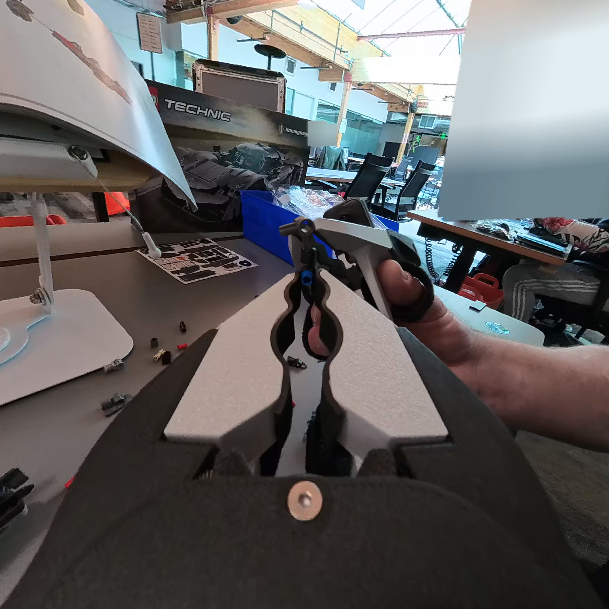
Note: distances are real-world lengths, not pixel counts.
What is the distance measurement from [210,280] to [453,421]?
43.3cm

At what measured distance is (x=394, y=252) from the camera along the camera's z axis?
175mm

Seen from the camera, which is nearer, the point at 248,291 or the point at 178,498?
the point at 178,498

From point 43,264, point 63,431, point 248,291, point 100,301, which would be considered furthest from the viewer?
point 248,291

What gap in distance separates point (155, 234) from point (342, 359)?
2.030 ft

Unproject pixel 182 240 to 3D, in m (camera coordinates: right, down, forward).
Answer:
(-0.248, -0.132, 0.584)

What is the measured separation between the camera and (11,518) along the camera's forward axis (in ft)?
0.500

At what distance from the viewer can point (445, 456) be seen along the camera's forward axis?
0.059m

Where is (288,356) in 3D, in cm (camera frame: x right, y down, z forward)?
(-1.7, 5.6, 31.4)

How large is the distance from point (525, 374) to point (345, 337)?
24.2 cm

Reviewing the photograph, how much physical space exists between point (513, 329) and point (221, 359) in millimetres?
545

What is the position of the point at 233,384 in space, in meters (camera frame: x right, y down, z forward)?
(-0.019, 0.021, 0.076)

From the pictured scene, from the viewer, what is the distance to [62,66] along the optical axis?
0.218m

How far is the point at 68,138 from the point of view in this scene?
8.43 inches

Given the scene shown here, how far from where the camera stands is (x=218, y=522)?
0.047 metres

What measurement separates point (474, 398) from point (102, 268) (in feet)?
1.639

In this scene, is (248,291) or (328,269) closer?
(328,269)

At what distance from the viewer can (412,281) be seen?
17.4 centimetres

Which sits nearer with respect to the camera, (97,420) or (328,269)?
(328,269)

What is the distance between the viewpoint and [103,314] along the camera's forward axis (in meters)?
0.331

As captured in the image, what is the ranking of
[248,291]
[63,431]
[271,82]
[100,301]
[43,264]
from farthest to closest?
[271,82] > [248,291] > [100,301] > [43,264] > [63,431]

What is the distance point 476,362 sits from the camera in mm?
230

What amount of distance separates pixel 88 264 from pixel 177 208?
220 mm
